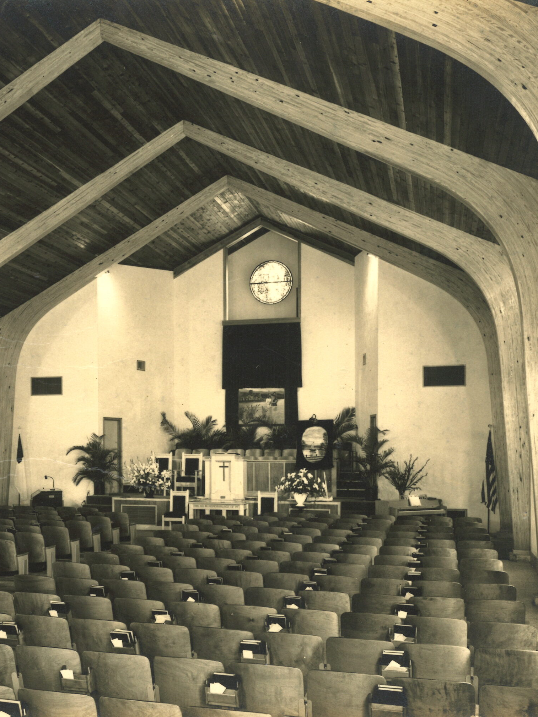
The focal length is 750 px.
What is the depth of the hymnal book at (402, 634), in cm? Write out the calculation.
Edges: (389, 633), (416, 633)
True size ≈ 19.4 cm
Size in the image = 416 - 389 = 27 px
Depth = focal length × true size / size in the image = 750 × 19.4 / 27 = 538.9 cm
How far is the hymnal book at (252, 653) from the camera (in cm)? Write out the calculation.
Edges: (239, 651), (268, 651)
True size ≈ 19.2 cm
Size in the image = 268 - 239 = 29 px
Depth = focal length × true size / size in the image = 750 × 19.2 / 29 = 496.6 cm
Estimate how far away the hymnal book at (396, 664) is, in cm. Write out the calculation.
Edges: (378, 664), (410, 664)
True size ≈ 19.8 cm
Size in the image = 410 - 378 = 32 px
Depth = focal length × true size / size in the image = 750 × 19.8 / 32 = 464.1 cm
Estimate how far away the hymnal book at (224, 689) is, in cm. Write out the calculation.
Edges: (222, 672), (222, 706)
True size ≈ 19.1 cm
Size in the image = 706 - 672 = 34 px
Depth = focal length × true size / size in the image = 750 × 19.1 / 34 = 421.3 cm
